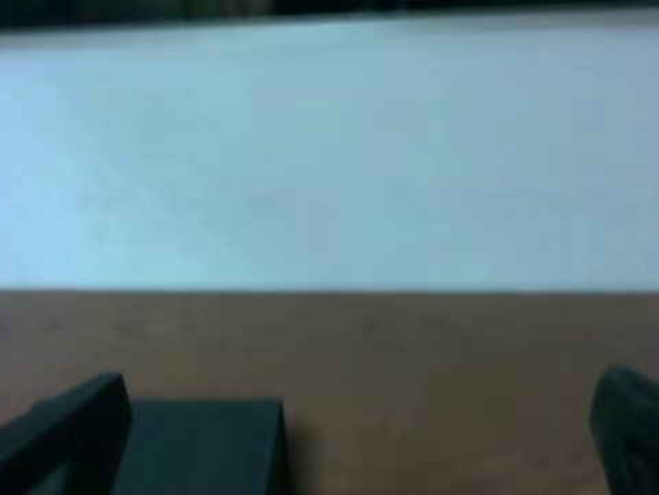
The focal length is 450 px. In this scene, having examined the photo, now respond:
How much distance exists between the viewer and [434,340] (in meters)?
0.554

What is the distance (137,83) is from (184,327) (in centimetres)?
32.6

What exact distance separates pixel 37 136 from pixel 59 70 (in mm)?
100

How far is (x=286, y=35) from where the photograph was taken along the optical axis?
1.788ft

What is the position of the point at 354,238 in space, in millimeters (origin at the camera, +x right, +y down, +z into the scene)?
(37, -13, 642)

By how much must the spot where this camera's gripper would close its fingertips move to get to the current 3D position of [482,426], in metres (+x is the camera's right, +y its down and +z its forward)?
(0.145, 0.136, 0.326)

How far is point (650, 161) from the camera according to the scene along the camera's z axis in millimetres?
579

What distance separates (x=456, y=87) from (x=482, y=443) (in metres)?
0.413

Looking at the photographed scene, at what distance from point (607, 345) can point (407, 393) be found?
0.266 meters

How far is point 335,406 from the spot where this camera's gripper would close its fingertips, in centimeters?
38.2

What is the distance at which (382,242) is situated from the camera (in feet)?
2.109

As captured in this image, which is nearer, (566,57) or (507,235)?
(566,57)

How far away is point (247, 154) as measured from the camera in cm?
60.6

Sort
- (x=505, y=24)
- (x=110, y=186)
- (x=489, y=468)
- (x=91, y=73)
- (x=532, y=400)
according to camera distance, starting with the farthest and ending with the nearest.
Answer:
1. (x=110, y=186)
2. (x=91, y=73)
3. (x=505, y=24)
4. (x=532, y=400)
5. (x=489, y=468)

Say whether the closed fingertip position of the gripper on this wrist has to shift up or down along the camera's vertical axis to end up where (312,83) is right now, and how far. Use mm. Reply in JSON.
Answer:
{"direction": "up", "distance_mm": 243}

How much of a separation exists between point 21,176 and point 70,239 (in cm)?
11.0

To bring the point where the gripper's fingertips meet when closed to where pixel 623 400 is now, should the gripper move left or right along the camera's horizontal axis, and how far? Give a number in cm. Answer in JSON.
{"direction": "right", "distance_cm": 5.2}

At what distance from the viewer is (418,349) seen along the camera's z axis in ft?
1.760

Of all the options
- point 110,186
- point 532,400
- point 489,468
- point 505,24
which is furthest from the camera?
point 110,186

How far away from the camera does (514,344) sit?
540mm

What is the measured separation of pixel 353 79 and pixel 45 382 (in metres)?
0.508

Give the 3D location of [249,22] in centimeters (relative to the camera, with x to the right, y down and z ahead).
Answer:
(-10.2, -28.6, 56.5)

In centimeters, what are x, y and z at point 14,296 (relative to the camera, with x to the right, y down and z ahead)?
(-48.6, 7.5, 69.0)

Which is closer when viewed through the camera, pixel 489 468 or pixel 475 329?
pixel 489 468

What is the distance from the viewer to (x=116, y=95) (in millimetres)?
588

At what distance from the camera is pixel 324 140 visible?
592mm

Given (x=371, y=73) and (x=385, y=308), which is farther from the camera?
(x=385, y=308)
